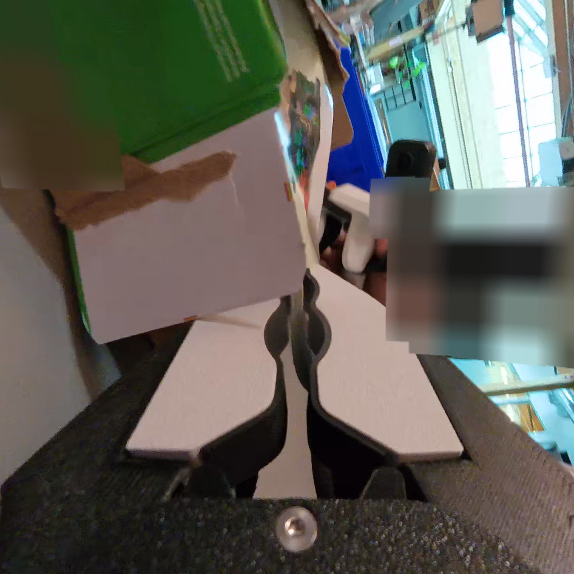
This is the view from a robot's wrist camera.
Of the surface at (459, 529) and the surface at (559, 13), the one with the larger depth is the surface at (559, 13).
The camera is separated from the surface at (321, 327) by 3.8 inches.
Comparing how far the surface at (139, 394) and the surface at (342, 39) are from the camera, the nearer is the surface at (139, 394).
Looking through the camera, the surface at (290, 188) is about 3.2 inches away.
